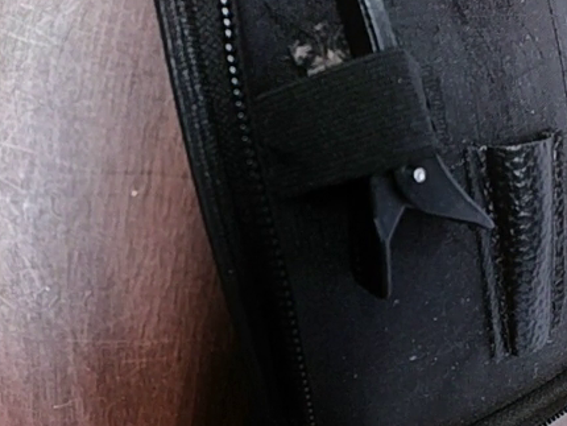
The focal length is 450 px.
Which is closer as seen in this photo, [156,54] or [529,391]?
[156,54]

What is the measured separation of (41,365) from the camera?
0.075 metres

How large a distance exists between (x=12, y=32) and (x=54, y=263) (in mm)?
42

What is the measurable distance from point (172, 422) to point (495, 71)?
103 mm

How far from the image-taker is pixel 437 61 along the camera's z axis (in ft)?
0.276

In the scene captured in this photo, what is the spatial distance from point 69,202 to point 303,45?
1.96 inches

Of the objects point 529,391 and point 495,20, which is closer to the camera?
point 495,20

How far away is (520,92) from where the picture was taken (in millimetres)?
91

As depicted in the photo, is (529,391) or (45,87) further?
(529,391)

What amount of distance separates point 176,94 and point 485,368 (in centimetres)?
9.6

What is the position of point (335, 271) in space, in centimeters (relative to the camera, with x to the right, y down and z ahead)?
(1.0, 1.1, 8.6)

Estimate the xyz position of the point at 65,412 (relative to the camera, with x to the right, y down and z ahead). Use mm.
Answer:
(-45, 40, 78)

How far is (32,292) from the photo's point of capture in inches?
2.88

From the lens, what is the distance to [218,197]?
0.078 meters

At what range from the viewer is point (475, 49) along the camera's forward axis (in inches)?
3.39

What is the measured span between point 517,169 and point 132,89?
78mm

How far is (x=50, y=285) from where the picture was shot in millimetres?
74

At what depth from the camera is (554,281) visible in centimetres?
9.8

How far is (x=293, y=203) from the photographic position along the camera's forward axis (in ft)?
0.264

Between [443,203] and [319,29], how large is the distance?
3.9 cm

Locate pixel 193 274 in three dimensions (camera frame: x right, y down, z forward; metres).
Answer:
(-0.017, 0.011, 0.082)
